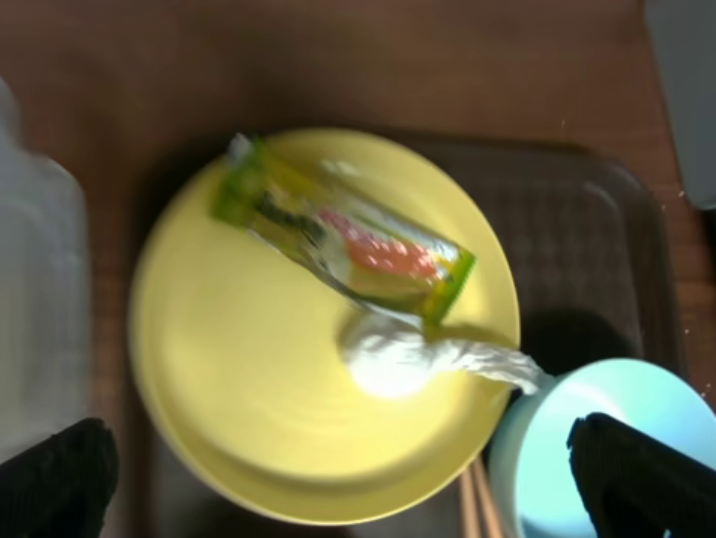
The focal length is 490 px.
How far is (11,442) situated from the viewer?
0.207 meters

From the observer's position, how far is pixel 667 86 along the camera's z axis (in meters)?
0.335

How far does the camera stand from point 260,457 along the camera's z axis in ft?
0.754

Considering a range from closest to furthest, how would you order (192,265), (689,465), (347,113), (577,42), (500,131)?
1. (689,465)
2. (192,265)
3. (347,113)
4. (500,131)
5. (577,42)

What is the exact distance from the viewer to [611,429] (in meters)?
0.084

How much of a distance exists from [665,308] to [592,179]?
0.091 meters

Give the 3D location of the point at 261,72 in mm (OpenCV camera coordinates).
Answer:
(-54, -110, 271)

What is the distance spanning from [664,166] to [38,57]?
1.242 ft

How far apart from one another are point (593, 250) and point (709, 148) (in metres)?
0.102

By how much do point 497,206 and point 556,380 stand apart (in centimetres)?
10.8

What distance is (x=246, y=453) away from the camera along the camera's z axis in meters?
0.228

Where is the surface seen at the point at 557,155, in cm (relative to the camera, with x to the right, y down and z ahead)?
(12.2, -7.0, 30.4)

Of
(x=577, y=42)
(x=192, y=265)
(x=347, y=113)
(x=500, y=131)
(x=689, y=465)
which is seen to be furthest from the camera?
(x=577, y=42)

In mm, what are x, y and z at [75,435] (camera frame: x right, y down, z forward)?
(-51, 30, 85)

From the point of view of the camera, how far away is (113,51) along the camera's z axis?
253mm

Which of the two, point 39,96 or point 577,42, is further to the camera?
point 577,42

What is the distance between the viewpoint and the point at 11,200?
0.743ft

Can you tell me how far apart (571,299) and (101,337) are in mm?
256

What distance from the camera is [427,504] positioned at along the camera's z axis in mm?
249

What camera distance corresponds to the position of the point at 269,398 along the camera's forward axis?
23.7 centimetres

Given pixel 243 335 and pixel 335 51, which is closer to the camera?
pixel 243 335

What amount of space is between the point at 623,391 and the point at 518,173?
0.438 ft

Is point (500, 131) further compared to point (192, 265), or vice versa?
point (500, 131)
